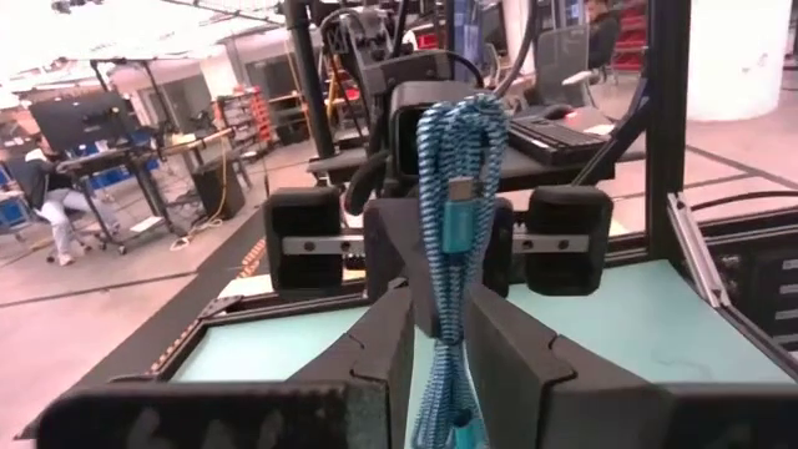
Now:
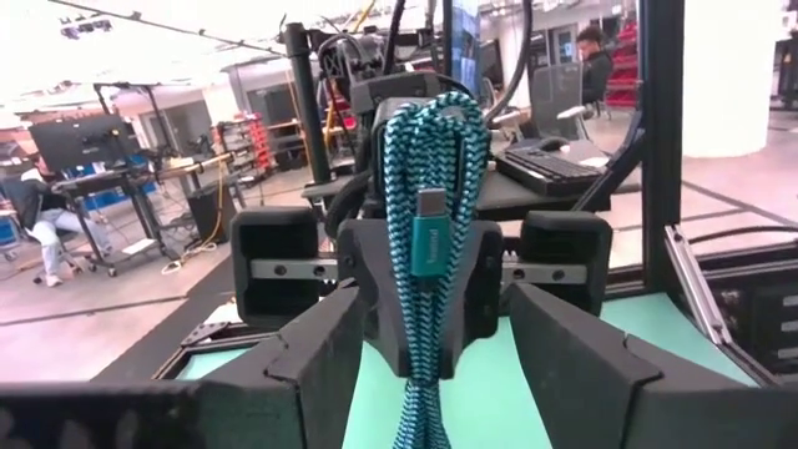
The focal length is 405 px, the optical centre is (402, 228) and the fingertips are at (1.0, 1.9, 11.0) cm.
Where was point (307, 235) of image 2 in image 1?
[331, 213]
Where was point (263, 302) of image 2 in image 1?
[293, 276]
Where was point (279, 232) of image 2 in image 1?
[308, 212]
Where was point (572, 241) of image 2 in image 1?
[576, 213]
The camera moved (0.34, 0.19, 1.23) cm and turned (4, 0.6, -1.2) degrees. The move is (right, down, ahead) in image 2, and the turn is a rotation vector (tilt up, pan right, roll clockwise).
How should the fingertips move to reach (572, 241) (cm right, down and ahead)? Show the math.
In image 1: (576, 213)
Lens distortion: small
Without the rotation = (576, 213) rotated by (-4, -0.6, 1.2) degrees = (571, 245)
Disparity in y = 245 - 241 = 4 px, too small to triangulate
Estimated depth: about 19.0 cm
Right of the camera = (x - centre x) * depth / focal length = (572 - 402) * 19.0 / 405 = 8.0 cm
Down from the camera = (y - centre y) * depth / focal length = (241 - 228) * 19.0 / 405 = 0.6 cm
From the fingertips = (right, down, depth) - fingertips = (8.0, 0.6, 19.0) - (1.0, 1.9, 11.0) = (7.0, -1.3, 8.0) cm
Would closing now pinch that exact spot? no
